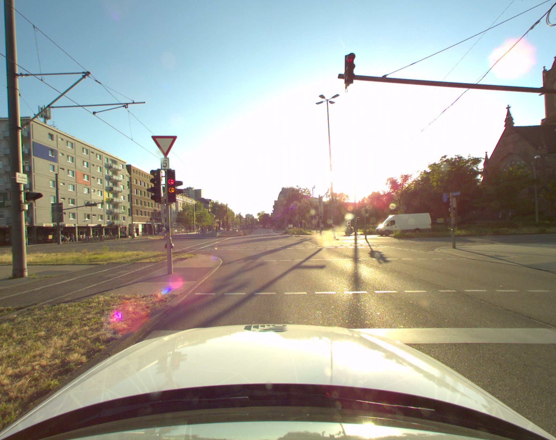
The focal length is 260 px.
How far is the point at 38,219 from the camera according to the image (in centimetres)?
4158

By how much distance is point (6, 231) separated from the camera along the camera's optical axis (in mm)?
43064

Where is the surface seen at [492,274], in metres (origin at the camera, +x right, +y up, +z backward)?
(6.35, -1.63, -8.18)

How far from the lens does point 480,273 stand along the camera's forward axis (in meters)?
8.52

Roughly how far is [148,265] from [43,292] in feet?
15.2

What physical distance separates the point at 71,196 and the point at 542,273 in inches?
2525

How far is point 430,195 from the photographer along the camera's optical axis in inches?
2263

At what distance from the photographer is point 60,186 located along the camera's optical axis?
153 ft

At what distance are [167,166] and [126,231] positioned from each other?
7178cm

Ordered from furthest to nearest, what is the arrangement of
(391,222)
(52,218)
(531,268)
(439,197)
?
(439,197)
(52,218)
(391,222)
(531,268)

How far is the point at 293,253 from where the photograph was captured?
14.5 metres

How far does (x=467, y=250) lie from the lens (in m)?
15.1

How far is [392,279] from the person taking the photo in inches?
294

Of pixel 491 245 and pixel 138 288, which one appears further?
pixel 491 245

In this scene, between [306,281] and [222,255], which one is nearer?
[306,281]

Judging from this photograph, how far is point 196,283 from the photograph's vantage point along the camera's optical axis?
6.90 m

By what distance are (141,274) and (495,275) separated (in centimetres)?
1115

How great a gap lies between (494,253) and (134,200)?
80605mm

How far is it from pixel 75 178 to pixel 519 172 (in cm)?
7911

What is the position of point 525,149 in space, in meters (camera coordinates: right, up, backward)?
(60.70, 17.06, -68.92)

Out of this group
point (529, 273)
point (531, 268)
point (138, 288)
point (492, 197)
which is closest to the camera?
point (138, 288)

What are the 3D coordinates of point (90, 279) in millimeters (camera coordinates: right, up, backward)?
(-6182, -1920, -8132)

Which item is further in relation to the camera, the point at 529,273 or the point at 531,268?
the point at 531,268
